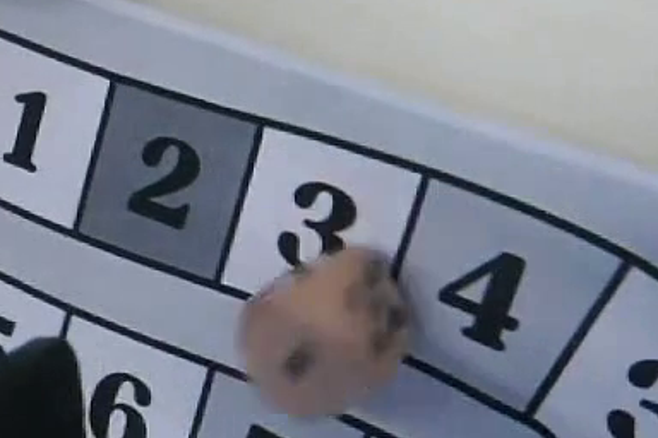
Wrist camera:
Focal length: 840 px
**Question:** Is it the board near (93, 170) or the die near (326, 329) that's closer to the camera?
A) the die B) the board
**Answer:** A) the die

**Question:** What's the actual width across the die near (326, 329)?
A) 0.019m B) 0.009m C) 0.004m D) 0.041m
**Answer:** D) 0.041m

